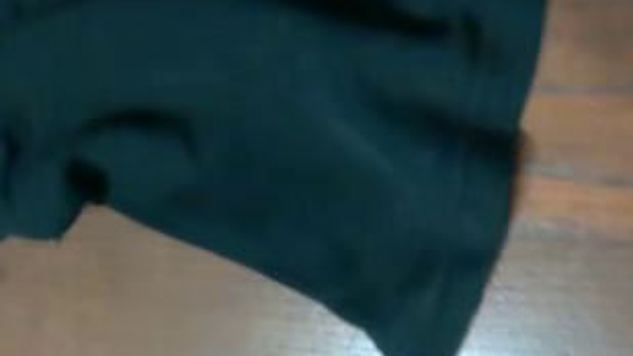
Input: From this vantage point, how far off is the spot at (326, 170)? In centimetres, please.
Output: 24.4 centimetres
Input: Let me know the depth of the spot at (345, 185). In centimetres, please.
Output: 24.1 centimetres
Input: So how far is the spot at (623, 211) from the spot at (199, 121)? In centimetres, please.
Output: 15.8 centimetres
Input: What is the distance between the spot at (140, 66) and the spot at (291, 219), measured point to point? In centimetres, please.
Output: 8.2 centimetres
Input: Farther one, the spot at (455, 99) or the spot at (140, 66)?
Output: the spot at (140, 66)
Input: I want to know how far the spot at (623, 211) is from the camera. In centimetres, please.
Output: 20.4 centimetres
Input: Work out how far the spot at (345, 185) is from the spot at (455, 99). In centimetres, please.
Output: 5.0 centimetres
